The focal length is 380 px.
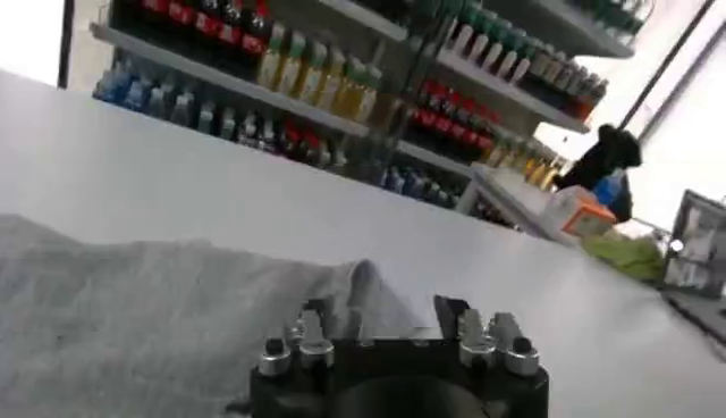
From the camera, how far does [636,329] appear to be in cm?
61.0

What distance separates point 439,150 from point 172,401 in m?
1.426

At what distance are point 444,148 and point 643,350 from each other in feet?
3.645

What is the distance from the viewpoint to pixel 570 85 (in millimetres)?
1568

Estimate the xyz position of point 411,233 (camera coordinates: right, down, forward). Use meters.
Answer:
(0.069, 0.029, 0.554)

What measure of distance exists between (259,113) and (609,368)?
136.9cm

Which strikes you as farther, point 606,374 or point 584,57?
point 584,57

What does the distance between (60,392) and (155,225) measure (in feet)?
0.543

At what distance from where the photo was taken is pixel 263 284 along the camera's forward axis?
0.320m

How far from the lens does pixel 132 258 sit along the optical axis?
0.282 m

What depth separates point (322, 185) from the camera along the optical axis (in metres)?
0.566

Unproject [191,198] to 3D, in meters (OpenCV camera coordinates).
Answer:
(-0.180, -0.016, 0.388)

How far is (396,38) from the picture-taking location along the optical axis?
1302 mm

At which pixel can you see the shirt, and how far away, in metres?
(148, 318), 0.244 metres

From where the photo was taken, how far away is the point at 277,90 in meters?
1.264

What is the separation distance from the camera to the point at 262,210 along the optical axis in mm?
428

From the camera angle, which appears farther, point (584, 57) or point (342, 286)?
point (584, 57)

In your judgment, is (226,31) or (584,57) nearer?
(226,31)
